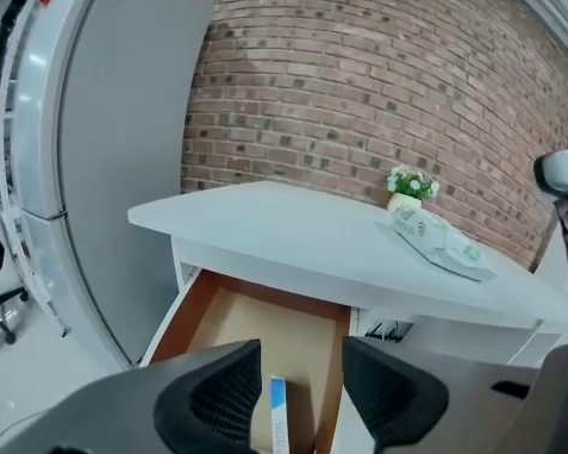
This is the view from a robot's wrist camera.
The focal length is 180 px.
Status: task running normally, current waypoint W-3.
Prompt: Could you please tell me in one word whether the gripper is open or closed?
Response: Open

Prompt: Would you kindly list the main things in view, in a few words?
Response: Brick wall, white counter, drawer, potted flowers, plastic packet, gripper fingers.

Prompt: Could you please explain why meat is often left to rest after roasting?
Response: Resting lets the meat hold on to more of its juices when it is sliced.

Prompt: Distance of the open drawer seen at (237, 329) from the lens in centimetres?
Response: 32.3cm.

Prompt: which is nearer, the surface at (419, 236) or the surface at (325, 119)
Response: The surface at (419, 236).

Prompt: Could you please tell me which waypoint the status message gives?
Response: The current waypoint is W-3.

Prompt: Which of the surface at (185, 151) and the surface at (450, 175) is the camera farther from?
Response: The surface at (185, 151).

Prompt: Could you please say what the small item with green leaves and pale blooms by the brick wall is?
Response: It is a small potted plant with flowers.

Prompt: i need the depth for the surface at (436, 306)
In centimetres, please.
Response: 18.0cm.

